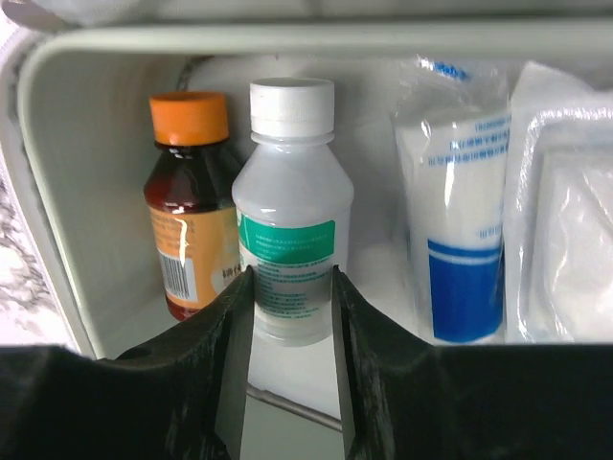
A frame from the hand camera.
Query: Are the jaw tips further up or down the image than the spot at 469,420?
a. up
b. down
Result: a.
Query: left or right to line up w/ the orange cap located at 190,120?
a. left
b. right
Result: a.
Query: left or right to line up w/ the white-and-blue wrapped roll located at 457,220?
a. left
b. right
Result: b.
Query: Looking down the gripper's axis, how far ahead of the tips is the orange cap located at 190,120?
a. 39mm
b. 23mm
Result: a.
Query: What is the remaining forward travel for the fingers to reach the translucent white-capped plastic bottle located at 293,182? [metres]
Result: 0.011m.
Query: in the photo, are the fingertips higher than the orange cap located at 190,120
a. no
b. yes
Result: a.
